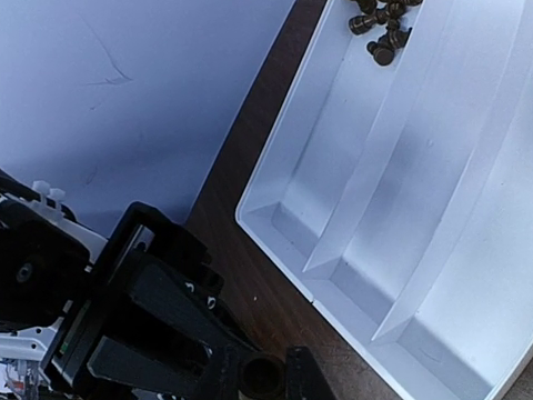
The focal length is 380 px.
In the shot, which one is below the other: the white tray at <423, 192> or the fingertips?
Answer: The fingertips appear below the white tray at <423, 192> in the shot.
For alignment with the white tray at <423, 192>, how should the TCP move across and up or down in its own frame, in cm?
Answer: To center the white tray at <423, 192> on the tool axis, the gripper moves 11.3 cm to the right and 2.8 cm down.
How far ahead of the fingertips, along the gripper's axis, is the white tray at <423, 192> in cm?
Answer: The forward offset of the white tray at <423, 192> from the gripper's fingertips along the tool axis is 14.9 cm.
